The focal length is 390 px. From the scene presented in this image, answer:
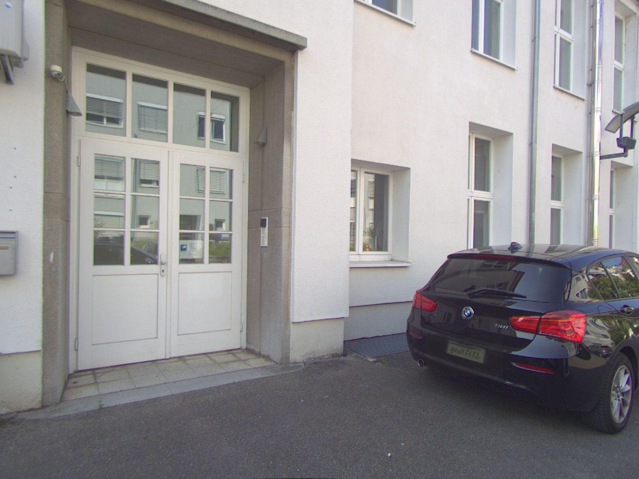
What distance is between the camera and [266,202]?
457 cm

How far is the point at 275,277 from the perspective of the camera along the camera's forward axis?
442 cm

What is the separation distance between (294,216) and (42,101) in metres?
2.52

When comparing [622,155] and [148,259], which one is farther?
[622,155]

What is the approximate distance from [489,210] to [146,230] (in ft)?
21.7

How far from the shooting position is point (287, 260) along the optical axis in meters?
4.45

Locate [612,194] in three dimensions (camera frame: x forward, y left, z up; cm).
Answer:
(1132, -805, 119)

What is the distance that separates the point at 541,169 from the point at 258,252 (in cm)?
679

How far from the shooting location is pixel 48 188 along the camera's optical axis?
10.3ft

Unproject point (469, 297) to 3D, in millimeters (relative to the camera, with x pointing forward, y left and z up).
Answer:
(3508, -1304, -491)

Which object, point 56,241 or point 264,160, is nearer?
point 56,241

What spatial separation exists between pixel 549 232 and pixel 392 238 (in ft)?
18.5

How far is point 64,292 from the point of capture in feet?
12.6

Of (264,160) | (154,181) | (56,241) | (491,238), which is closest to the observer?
(56,241)

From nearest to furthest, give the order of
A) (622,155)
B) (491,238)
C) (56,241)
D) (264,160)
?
(56,241) → (264,160) → (491,238) → (622,155)

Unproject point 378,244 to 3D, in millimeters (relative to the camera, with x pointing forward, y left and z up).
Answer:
(6865, -1014, -80)

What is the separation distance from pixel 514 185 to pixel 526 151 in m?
0.81

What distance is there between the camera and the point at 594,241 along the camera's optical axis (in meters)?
9.96

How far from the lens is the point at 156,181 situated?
172 inches

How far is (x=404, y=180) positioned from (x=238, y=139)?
2.76m

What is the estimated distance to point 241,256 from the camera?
196 inches

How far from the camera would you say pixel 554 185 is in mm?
9872

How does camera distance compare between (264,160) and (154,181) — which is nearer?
(154,181)
